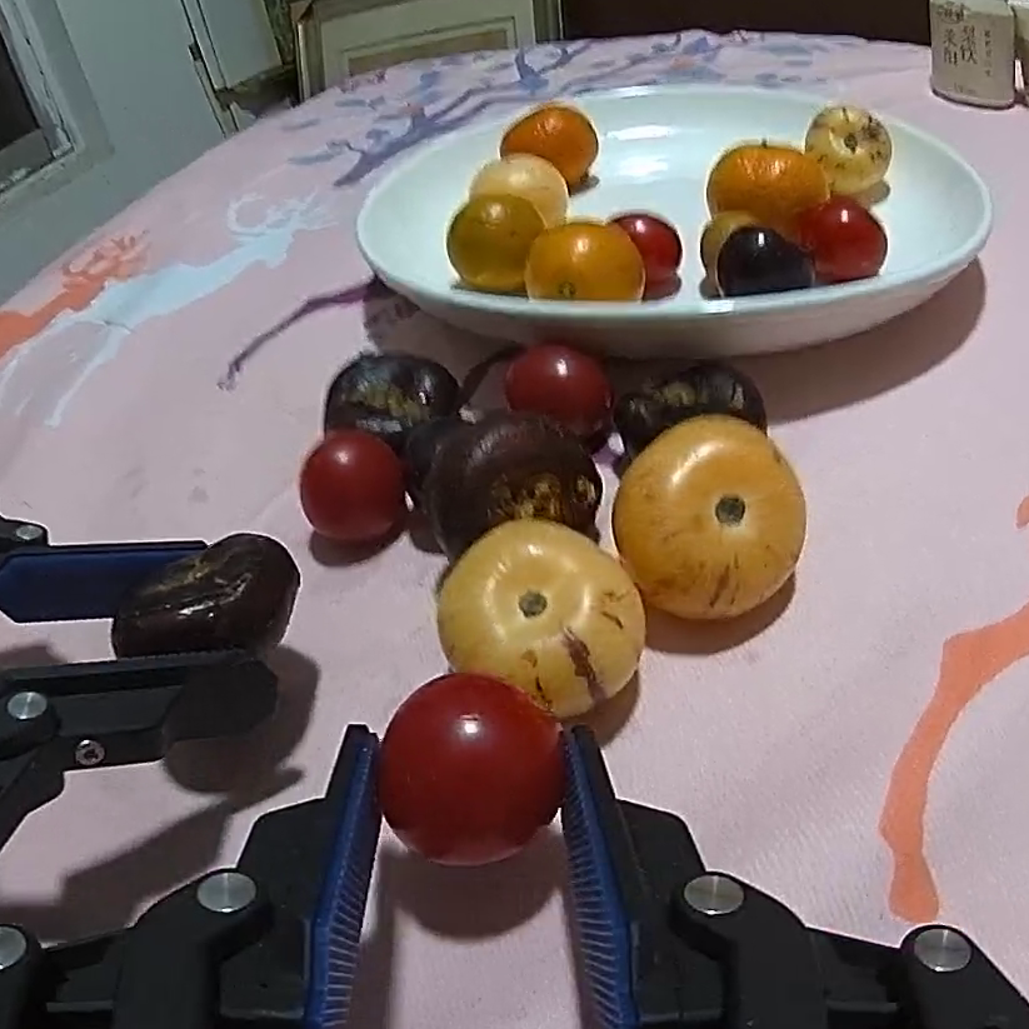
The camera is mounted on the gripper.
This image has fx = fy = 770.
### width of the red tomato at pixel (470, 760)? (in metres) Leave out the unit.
0.028

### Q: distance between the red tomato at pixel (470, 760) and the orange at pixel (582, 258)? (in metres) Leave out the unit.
0.164

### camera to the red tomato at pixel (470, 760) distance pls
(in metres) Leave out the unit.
0.109

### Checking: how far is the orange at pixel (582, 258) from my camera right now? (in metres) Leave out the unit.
0.217

